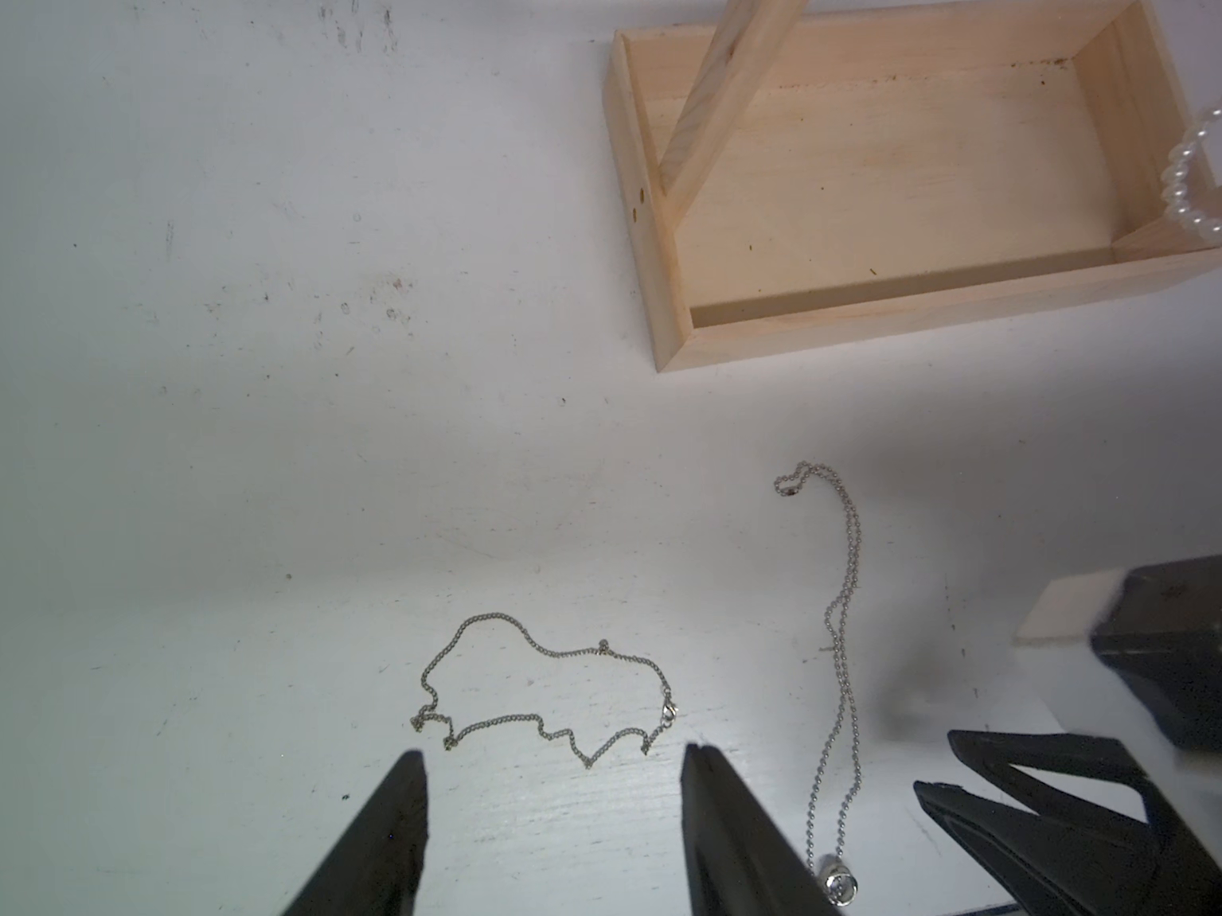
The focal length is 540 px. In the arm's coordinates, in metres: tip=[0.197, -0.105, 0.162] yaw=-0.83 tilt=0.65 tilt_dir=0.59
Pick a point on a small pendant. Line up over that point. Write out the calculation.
Small pendant: at (836, 870)
Spot straight below the gripper: (525, 649)
Gap right in the picture: about 0.143 m
Gap up in the picture: about -0.094 m
Picture right, in the arm's axes = (cos(yaw), sin(yaw)) = (cos(-0.83), sin(-0.83)) = (0.675, -0.738)
Picture up, in the arm's axes = (-sin(yaw), cos(yaw)) = (0.738, 0.675)
Move = gap right * picture right + gap up * picture up = 0.143 * (0.675, -0.738) + (-0.094) * (0.738, 0.675) = (0.027, -0.169) m
Target = tip + move = (0.197, -0.105) + (0.027, -0.169) = (0.224, -0.274) m
Distance to move = sqrt(0.027^2 + (-0.169)^2) = 0.171 m
Lined up already (within 0.02 m)? 0.171 >= 0.02, so no
